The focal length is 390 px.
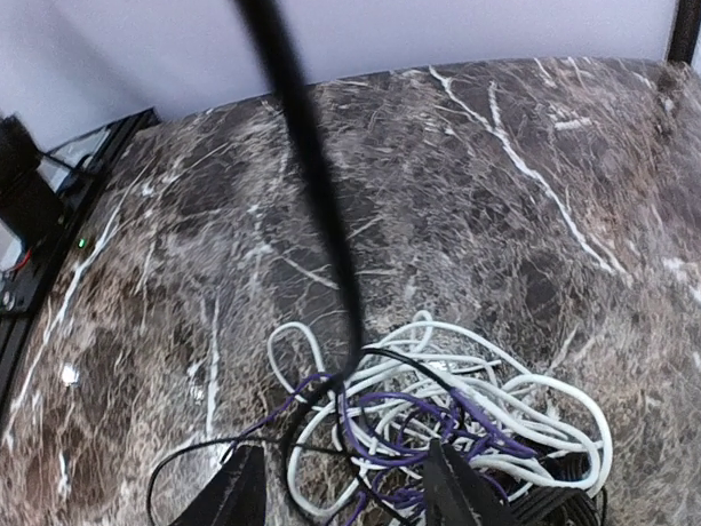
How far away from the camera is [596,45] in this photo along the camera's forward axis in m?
0.370

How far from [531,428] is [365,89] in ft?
1.064

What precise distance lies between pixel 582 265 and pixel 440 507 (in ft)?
0.575

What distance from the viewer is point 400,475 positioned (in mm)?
77

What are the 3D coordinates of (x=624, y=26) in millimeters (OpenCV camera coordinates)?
(346, -296, 346)

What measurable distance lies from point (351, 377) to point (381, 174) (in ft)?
0.490

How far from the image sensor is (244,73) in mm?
417

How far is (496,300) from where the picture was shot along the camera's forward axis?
19.7cm

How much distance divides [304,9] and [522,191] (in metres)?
0.302

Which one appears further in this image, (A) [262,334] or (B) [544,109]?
(B) [544,109]

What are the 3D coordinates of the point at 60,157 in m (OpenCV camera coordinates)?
(-0.416, -0.153, 0.441)

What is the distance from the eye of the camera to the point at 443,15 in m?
0.361

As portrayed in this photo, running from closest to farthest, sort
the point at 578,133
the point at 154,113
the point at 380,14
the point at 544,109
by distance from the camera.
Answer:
1. the point at 578,133
2. the point at 544,109
3. the point at 380,14
4. the point at 154,113

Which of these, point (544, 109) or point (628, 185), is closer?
point (628, 185)

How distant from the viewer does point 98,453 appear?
0.178 meters

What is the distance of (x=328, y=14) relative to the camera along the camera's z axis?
0.364 metres

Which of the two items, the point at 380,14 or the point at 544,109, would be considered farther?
the point at 380,14

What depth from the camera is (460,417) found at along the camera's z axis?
0.157 metres

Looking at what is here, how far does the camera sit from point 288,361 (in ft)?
0.648

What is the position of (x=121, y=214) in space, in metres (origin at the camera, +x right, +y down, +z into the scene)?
(-0.207, -0.044, 0.313)

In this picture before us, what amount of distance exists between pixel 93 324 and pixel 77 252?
0.326 ft

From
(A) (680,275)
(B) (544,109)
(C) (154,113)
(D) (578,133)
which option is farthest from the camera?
(C) (154,113)

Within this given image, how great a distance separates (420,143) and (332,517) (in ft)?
0.835
